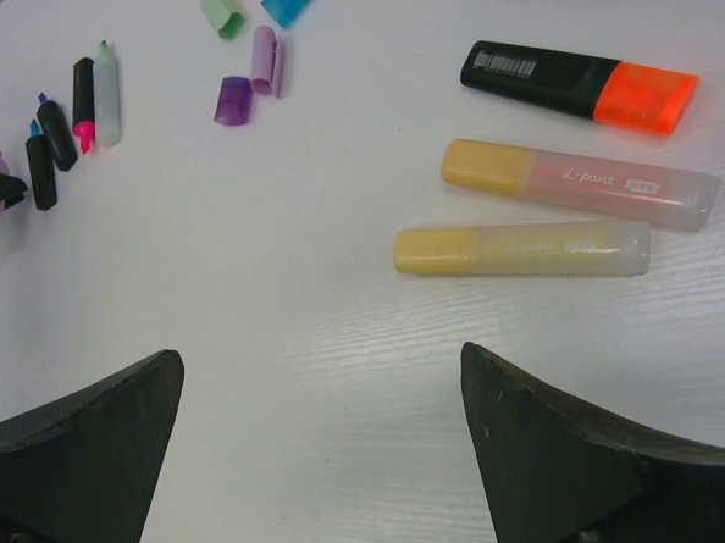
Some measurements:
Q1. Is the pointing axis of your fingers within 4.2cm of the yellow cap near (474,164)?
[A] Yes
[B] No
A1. [B] No

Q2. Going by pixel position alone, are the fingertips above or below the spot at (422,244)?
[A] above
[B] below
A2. [B] below

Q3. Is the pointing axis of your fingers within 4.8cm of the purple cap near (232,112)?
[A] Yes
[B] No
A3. [B] No

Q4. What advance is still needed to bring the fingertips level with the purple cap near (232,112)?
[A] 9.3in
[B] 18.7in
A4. [A] 9.3in

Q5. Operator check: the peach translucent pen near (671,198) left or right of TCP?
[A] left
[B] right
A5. [B] right

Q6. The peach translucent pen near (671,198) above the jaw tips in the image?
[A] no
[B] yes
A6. [B] yes

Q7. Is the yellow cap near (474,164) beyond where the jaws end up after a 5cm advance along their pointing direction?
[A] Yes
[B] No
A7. [A] Yes

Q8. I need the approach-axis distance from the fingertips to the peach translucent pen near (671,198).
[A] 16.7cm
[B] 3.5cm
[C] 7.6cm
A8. [C] 7.6cm

